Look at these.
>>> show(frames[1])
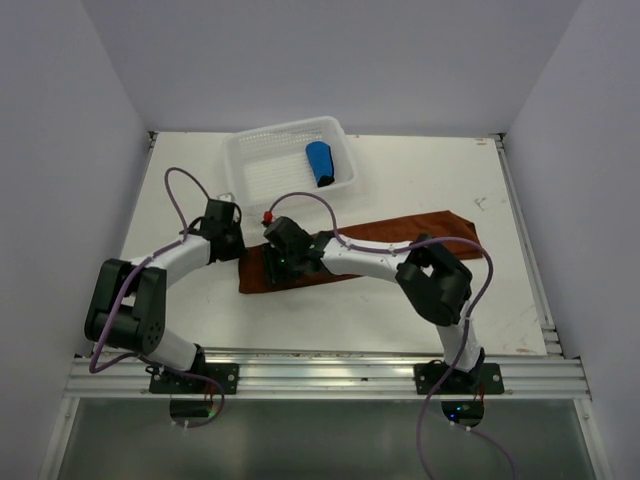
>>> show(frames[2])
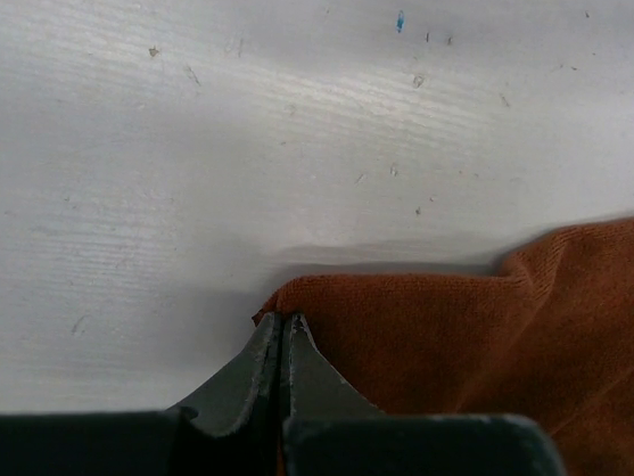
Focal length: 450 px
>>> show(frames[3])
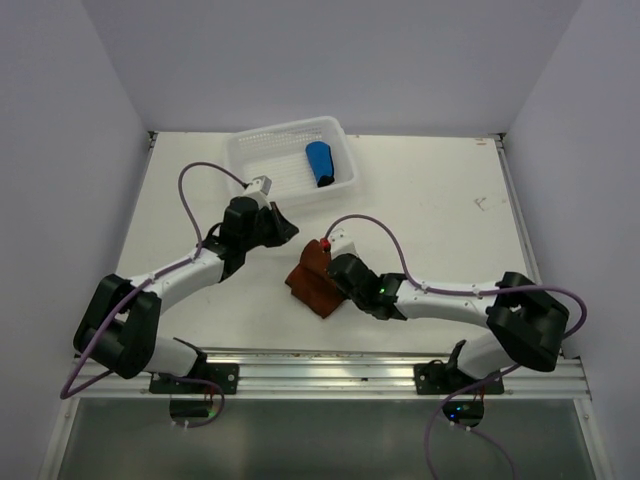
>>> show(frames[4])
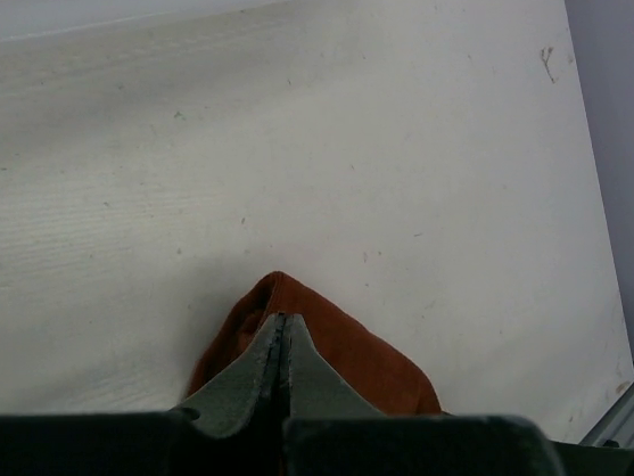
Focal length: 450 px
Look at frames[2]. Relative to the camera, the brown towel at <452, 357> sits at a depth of 16.4 cm.
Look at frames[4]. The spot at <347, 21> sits 34.0 cm from the camera.
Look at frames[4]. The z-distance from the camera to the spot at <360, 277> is 31.8 cm.
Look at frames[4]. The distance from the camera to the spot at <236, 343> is 24.3 cm.
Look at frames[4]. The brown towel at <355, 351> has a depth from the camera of 24.1 cm.
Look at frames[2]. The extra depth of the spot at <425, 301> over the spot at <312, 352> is 5.1 cm.
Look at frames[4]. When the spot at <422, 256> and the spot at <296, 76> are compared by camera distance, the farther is the spot at <422, 256>.
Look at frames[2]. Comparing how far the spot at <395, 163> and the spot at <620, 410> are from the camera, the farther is the spot at <620, 410>.
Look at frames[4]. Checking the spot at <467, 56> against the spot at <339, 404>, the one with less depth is the spot at <339, 404>.
